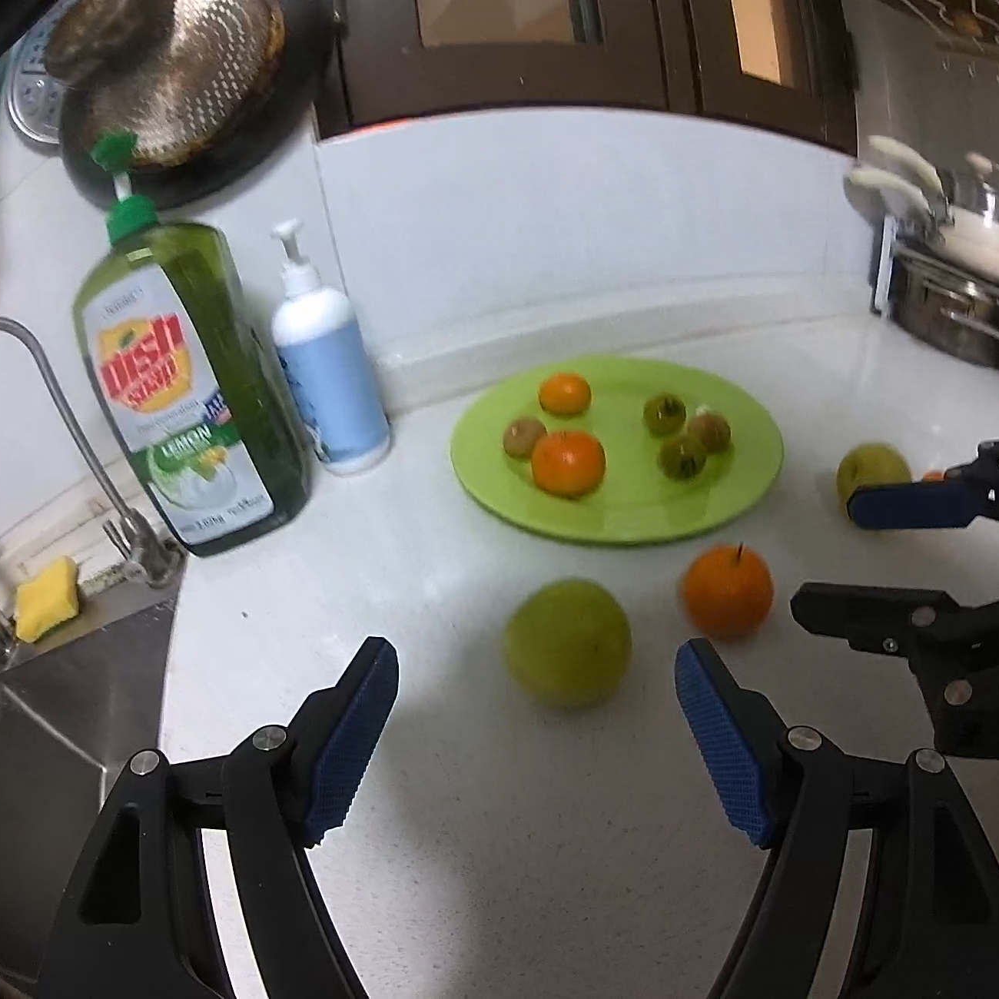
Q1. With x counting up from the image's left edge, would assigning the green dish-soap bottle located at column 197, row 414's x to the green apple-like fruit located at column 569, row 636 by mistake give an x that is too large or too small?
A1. too small

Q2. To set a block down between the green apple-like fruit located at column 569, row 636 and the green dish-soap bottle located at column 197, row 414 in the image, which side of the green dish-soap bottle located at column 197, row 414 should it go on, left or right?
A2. right

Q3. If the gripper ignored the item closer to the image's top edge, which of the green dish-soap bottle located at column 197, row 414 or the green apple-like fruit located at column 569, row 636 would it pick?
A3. the green apple-like fruit

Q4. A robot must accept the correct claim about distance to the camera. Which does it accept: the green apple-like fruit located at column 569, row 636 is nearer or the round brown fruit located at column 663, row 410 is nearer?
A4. the green apple-like fruit is nearer

